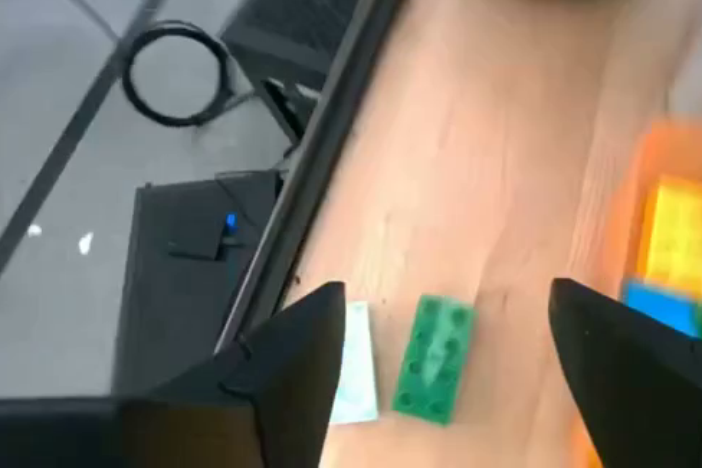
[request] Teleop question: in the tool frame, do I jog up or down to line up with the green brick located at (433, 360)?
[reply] down
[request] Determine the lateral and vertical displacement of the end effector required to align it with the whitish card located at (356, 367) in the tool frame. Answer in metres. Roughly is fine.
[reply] 0.04 metres left and 0.11 metres down
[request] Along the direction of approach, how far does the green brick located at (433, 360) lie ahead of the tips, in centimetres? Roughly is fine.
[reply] ~11 centimetres
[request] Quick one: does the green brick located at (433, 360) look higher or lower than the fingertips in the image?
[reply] lower
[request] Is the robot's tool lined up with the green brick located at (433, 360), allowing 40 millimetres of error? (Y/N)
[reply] N
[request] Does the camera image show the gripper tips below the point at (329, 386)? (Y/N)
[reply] N
